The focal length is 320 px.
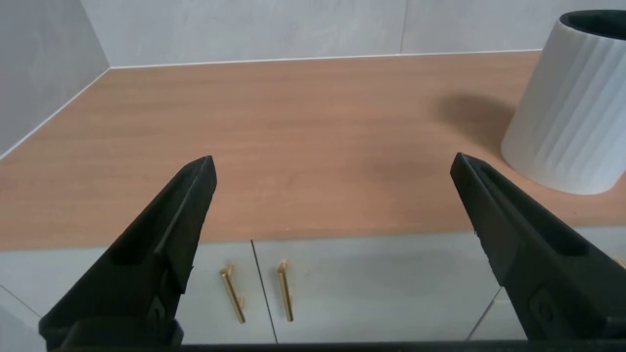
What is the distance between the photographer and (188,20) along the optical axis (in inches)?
31.13

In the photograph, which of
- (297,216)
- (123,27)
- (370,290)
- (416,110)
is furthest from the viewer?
(123,27)

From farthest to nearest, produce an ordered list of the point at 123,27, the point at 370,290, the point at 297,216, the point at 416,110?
the point at 123,27, the point at 416,110, the point at 370,290, the point at 297,216

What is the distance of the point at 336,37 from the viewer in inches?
32.86

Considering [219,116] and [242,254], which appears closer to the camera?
[242,254]

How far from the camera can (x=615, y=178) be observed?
412mm

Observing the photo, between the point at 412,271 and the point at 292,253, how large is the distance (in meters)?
0.188

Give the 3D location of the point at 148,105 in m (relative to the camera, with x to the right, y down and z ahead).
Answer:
(-0.347, -0.160, 0.676)

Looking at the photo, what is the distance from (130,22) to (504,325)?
111.1cm

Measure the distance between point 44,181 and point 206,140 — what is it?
24.8cm

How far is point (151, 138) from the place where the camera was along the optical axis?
56.7 centimetres

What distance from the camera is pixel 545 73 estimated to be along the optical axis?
39.5cm

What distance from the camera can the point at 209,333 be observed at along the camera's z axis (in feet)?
1.995

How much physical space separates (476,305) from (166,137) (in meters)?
0.642

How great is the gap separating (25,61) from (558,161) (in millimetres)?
919

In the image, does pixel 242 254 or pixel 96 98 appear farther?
pixel 96 98

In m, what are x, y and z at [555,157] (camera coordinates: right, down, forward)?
(0.322, -0.029, 0.412)

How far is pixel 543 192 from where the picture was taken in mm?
428

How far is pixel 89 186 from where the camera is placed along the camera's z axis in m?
0.468

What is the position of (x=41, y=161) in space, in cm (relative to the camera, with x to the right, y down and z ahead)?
(-44.7, -3.0, 52.2)

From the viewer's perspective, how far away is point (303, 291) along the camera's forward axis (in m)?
0.505

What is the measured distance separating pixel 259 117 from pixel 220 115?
0.264 feet

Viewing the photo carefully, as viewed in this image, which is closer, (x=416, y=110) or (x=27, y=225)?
(x=27, y=225)
